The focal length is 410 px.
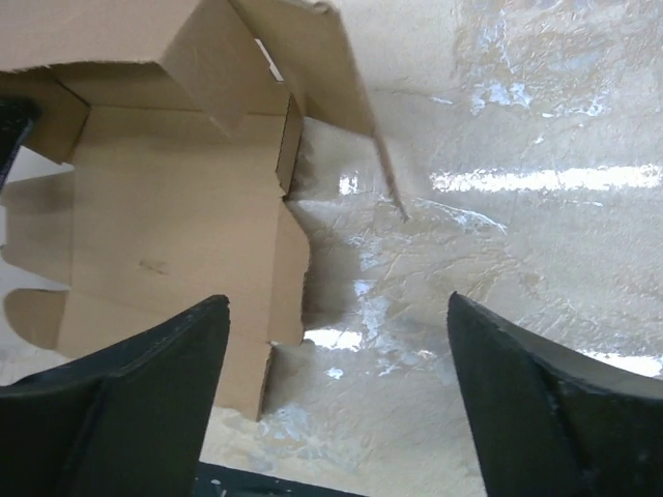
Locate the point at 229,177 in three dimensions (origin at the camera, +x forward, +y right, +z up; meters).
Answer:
(0.260, -0.070, 0.049)

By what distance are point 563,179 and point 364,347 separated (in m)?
0.137

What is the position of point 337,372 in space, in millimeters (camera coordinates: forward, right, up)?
(242, -1, -70)

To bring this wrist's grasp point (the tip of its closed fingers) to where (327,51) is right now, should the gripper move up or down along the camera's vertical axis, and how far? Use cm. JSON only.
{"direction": "up", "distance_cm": 10.1}

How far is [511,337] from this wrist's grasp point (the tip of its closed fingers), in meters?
0.066

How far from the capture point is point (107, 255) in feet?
0.953

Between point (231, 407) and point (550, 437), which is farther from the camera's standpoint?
point (231, 407)

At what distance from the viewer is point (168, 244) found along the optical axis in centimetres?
27.6

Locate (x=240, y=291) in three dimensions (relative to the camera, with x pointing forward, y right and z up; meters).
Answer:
(0.258, -0.063, -0.023)

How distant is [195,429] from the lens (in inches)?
4.56

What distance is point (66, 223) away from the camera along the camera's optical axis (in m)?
0.298

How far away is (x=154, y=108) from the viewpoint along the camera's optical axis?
271 millimetres

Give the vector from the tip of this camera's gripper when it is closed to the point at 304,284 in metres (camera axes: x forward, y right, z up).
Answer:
(0.096, -0.020, 0.000)

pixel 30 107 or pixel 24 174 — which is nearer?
pixel 30 107

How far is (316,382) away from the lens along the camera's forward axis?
0.246m

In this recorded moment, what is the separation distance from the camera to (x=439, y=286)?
22.1 cm

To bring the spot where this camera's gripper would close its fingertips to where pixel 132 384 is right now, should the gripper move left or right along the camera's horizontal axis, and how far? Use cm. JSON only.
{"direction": "left", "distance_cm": 4.0}

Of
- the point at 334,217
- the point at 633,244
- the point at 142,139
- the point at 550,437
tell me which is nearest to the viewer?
the point at 550,437

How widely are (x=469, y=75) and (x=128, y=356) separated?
0.678 feet

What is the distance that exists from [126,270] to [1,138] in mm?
106

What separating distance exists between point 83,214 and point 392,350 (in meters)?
0.242

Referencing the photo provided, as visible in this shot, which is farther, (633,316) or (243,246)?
(243,246)

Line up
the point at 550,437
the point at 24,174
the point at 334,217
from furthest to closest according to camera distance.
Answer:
the point at 24,174, the point at 334,217, the point at 550,437

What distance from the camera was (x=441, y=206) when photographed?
220 millimetres

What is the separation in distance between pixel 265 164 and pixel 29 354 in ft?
0.839

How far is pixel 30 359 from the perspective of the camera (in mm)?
324

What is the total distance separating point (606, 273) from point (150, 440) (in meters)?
0.205
